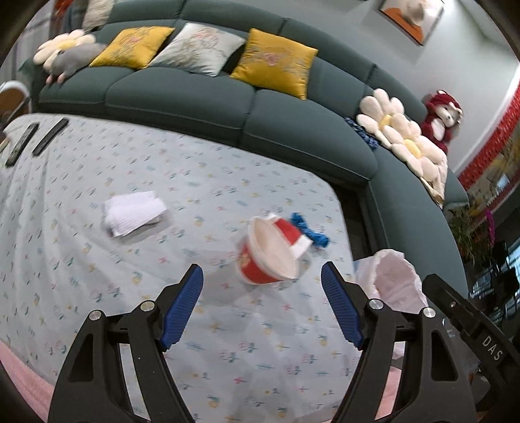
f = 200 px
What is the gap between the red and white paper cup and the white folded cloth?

~5.1 in

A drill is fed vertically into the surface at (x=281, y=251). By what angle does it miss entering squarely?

~9°

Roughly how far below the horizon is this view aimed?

~48°

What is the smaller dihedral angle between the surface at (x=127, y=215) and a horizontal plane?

~5°

